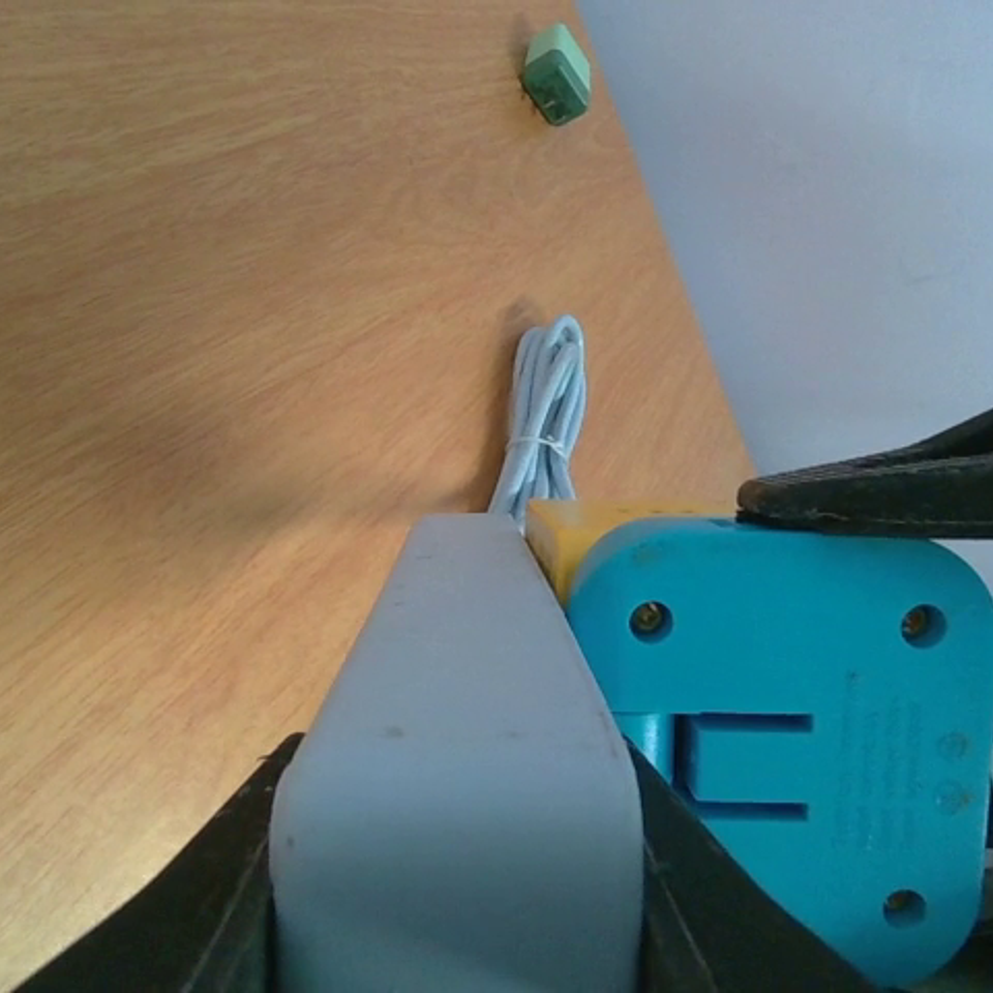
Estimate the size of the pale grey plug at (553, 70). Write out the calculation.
Physical size: about 5.2 cm
Opposite edges: (533, 40), (582, 114)
Size in the image = sqrt((582 - 533)^2 + (114 - 40)^2) = 89 px
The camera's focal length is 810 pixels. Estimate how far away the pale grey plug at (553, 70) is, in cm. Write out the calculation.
Distance = focal length * physical size / size in the image = 810 * 5.2 / 89 = 47.3 cm
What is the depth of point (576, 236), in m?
0.506
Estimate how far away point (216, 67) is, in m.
0.291
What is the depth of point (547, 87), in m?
0.487
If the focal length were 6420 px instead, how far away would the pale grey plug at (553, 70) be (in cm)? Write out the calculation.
Distance = focal length * physical size / size in the image = 6420 * 5.2 / 89 = 375.1 cm
